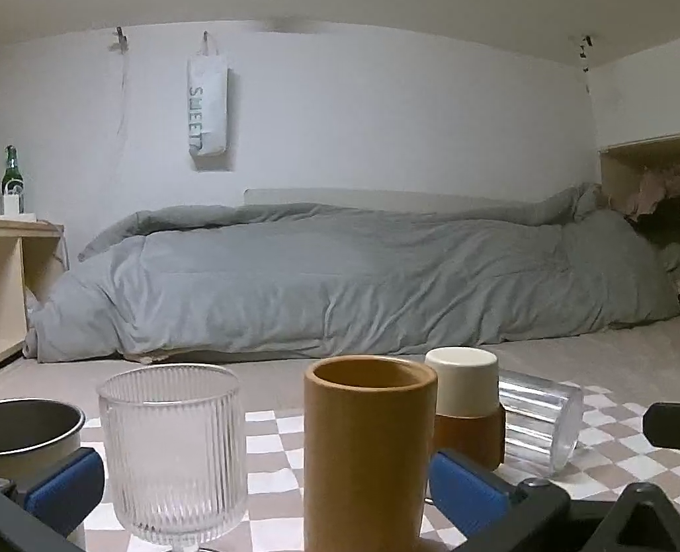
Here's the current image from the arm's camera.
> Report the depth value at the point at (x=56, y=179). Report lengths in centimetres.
130.2 centimetres
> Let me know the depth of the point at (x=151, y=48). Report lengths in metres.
1.351 metres
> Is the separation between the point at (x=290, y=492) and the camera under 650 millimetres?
yes
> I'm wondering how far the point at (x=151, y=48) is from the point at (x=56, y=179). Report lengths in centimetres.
50.4 centimetres
